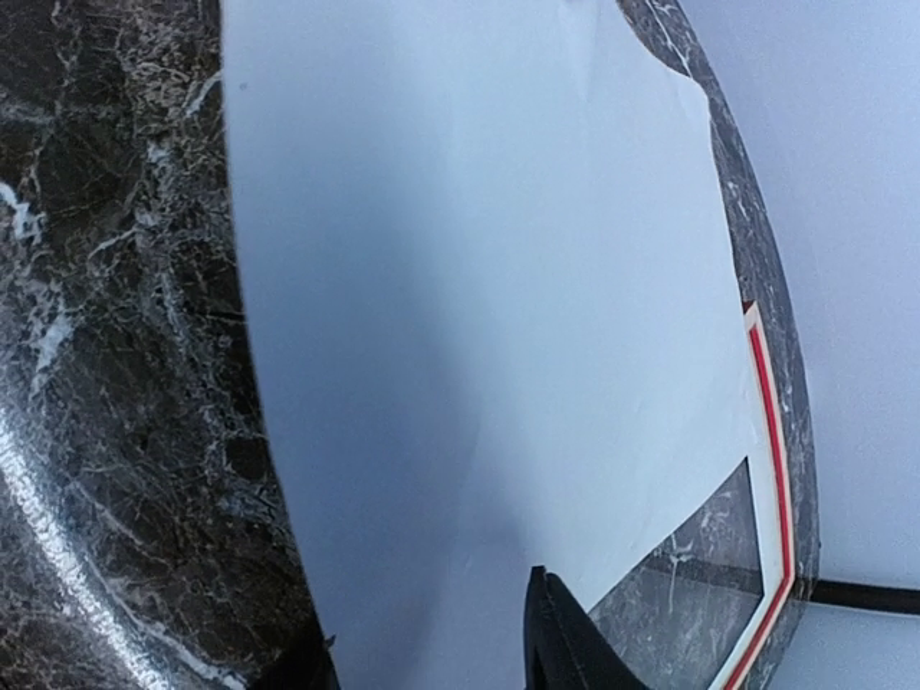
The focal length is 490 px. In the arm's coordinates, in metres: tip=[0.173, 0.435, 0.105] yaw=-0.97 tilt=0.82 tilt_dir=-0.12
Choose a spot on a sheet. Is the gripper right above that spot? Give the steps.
Sheet: pixel (475, 288)
Spot straight below the gripper: (309, 519)
Offset right in the picture ≈ 0.071 m
Offset up in the picture ≈ 0.092 m
Picture right, in the arm's axes = (cos(yaw), sin(yaw)) = (cos(-0.97), sin(-0.97)) = (0.565, -0.825)
Picture up, in the arm's axes = (-sin(yaw), cos(yaw)) = (0.825, 0.565)
Move = offset right * picture right + offset up * picture up = 0.071 * (0.565, -0.825) + 0.092 * (0.825, 0.565) = (0.116, -0.007) m
New position = tip + move = (0.173, 0.435) + (0.116, -0.007) = (0.289, 0.428) m
Distance to move = sqrt(0.116^2 + (-0.007)^2) = 0.116 m
Lined up (within 0.02 m)? 0.116 >= 0.02, so no
